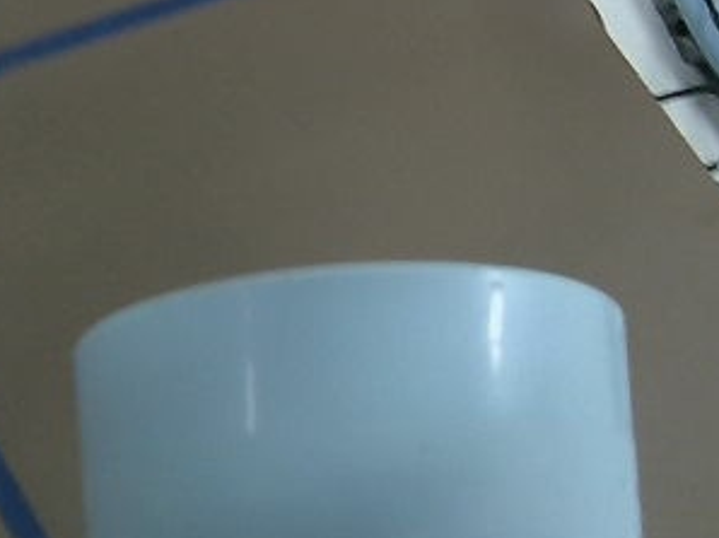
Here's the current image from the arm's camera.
> Which has more distance from the camera: the spot at (206, 324) or the spot at (382, 172)?
the spot at (382, 172)
> how far away is the spot at (129, 372) from the camera in this shot
approximately 0.140 m
> Camera distance of the spot at (150, 206)?
approximately 0.422 m
> farther from camera: the spot at (618, 423) or the spot at (459, 129)?
the spot at (459, 129)
> Measure the straight-line distance from the spot at (382, 172) to the spot at (459, 129).
approximately 0.054 m
> What is the distance between the camera and the spot at (425, 365)?
approximately 0.130 m
